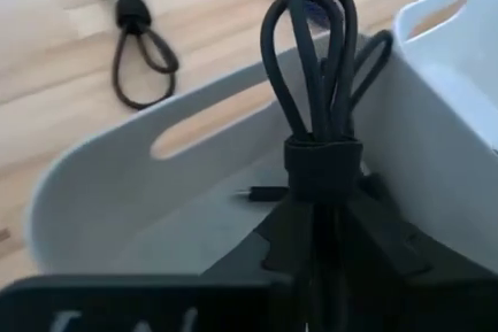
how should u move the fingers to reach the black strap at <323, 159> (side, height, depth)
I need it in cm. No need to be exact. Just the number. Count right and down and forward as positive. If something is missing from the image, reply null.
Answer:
0, -2, -1
